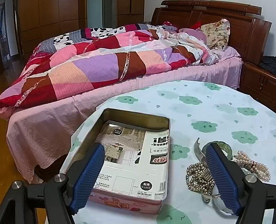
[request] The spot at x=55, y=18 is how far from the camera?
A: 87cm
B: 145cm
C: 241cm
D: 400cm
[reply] C
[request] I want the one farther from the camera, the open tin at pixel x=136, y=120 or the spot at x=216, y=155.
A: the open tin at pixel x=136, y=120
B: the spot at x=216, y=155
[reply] A
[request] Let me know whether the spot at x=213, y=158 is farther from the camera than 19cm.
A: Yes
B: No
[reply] B
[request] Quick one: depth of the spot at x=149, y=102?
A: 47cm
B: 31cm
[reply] A
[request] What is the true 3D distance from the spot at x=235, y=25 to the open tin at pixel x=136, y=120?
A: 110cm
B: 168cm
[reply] B
